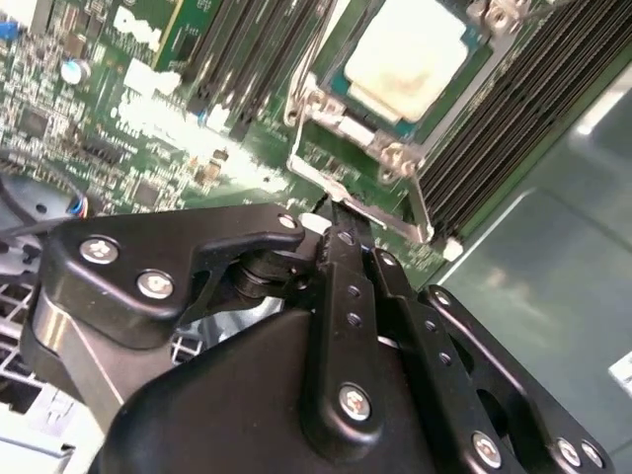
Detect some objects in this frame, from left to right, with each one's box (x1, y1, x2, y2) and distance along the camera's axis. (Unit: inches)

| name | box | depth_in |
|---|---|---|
| green motherboard | [0, 0, 544, 286] | 7.1 |
| silver cylindrical capacitor | [60, 59, 91, 85] | 6.6 |
| black memory slot | [183, 0, 247, 83] | 6.5 |
| black memory slot | [188, 0, 259, 114] | 6.5 |
| black memory slot | [204, 0, 272, 103] | 6.7 |
| black memory slot | [218, 0, 291, 102] | 6.8 |
| black memory slot | [230, 0, 320, 140] | 6.5 |
| black memory slot | [420, 0, 632, 233] | 6.8 |

